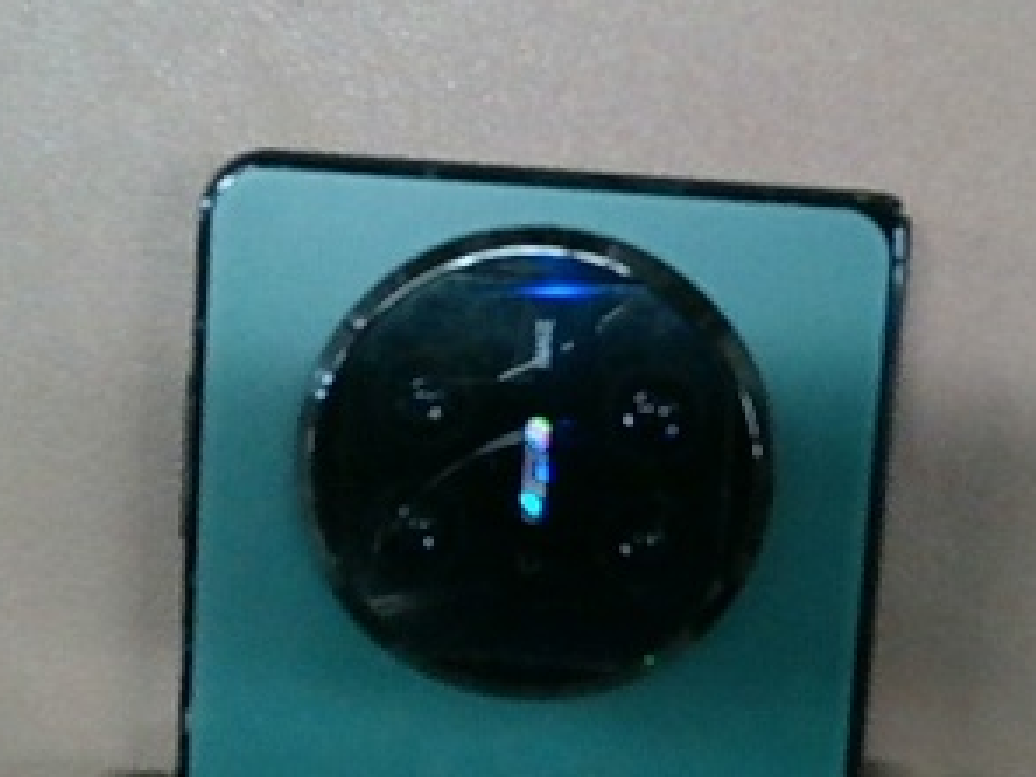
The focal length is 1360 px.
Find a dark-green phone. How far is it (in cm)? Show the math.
Location: (533, 684)
Opposite edges: (188, 658), (862, 695)
Size in pixels = √((862 − 188)² + (695 − 658)²) = 675 px
Actual size ≈ 6.9 cm
Distance = focal length × actual size / size in pixels = 1360 × 6.9 / 675 = 13.9 cm
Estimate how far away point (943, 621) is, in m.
0.149
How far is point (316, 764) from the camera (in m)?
0.138
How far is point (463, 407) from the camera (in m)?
0.130
